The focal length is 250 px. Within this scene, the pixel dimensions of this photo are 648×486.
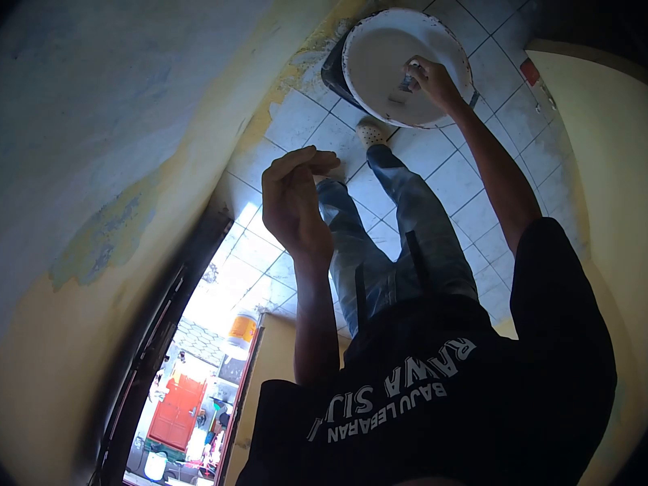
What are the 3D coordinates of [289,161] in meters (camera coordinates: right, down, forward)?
(-0.032, -0.078, 0.225)

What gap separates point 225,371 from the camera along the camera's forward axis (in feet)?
8.065

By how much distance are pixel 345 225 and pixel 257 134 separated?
0.711 m

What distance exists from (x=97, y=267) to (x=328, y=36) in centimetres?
123.9

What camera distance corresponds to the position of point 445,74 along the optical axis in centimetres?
36.7

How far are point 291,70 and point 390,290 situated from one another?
3.461ft

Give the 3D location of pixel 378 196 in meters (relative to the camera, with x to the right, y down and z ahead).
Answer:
(0.305, -0.256, 1.346)

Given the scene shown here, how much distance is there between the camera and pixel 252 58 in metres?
0.549

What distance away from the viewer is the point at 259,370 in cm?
175.8

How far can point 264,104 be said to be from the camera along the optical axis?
42.42 inches

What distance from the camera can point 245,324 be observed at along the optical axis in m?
2.315

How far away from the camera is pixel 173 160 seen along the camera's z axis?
21.54 inches

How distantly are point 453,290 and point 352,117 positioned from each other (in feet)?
3.168

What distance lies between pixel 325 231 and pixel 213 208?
1418 millimetres

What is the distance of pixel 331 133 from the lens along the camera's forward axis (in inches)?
45.87

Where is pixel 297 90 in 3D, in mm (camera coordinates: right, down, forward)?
(-121, -734, 1025)

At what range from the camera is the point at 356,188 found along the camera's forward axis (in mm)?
1357
